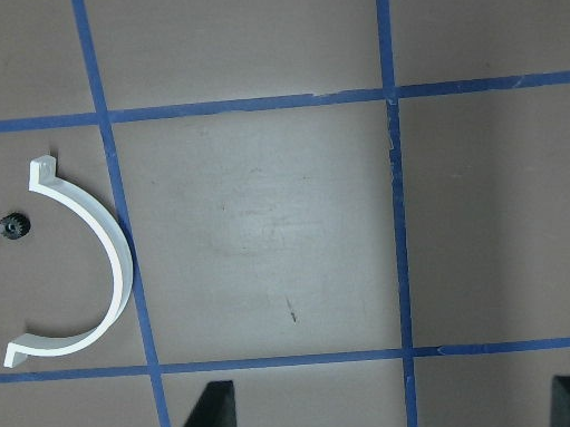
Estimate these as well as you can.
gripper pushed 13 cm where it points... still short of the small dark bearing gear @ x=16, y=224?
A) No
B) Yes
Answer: B
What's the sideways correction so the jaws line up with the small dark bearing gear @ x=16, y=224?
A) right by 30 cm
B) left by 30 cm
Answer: B
